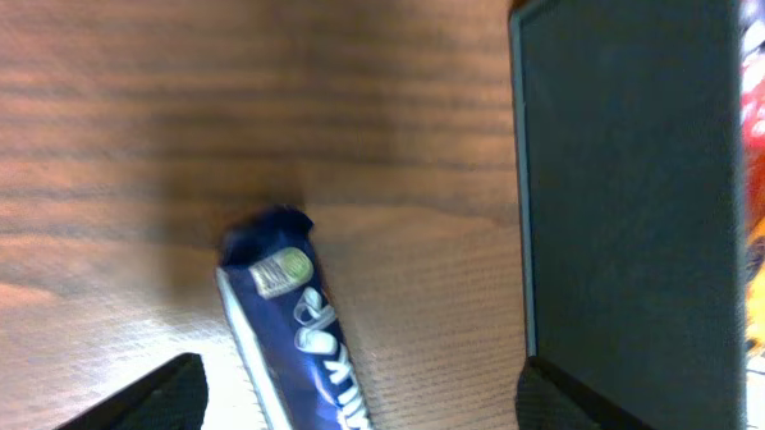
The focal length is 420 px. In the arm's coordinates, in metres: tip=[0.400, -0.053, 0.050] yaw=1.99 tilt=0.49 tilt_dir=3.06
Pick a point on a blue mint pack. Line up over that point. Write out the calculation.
Blue mint pack: at (283, 320)
Spot straight below the gripper: (328, 335)
Offset right in the picture: about -0.014 m
Offset up in the picture: about 0.006 m
Picture right, in the arm's axes = (cos(yaw), sin(yaw)) = (cos(1.99), sin(1.99)) = (-0.407, 0.913)
Picture up, in the arm's axes = (-sin(yaw), cos(yaw)) = (-0.913, -0.407)
Move = offset right * picture right + offset up * picture up = -0.014 * (-0.407, 0.913) + 0.006 * (-0.913, -0.407) = (0.000, -0.015) m
Target = tip + move = (0.400, -0.053) + (0.000, -0.015) = (0.400, -0.068) m
Length of the move = sqrt(0.000^2 + (-0.015)^2) = 0.015 m
Already lined up (within 0.02 m)? 0.015 < 0.02, so yes
